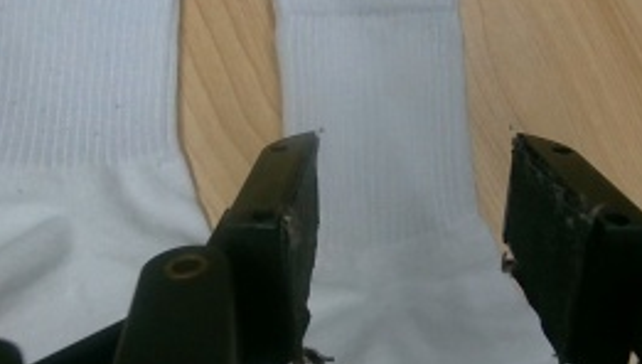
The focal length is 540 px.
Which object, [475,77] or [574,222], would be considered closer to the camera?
[574,222]

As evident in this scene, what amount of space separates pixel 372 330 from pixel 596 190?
0.130 meters

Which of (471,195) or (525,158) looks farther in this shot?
(471,195)

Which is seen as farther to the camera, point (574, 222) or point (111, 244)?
point (111, 244)

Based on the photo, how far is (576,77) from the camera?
205 mm

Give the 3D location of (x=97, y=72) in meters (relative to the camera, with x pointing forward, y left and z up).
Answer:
(0.189, 0.077, 0.038)

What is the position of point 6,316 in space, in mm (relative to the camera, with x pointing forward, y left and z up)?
(184, 102, -44)

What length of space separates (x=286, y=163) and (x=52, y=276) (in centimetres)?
12.6

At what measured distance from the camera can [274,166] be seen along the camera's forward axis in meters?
0.094

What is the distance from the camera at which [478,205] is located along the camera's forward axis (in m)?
0.199

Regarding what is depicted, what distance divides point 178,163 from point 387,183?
0.245 ft

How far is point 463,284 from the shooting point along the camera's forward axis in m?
0.197

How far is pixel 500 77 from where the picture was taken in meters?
0.202

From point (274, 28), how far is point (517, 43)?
0.313 ft

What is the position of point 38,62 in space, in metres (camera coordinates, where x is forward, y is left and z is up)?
(0.188, 0.096, 0.041)

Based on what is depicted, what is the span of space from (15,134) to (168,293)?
14.6 centimetres

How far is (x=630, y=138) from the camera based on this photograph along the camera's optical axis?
0.205m

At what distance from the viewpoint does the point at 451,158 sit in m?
0.199

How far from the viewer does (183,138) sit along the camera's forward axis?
193 mm

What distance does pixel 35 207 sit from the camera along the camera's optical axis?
183mm

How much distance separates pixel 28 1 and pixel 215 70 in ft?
0.221
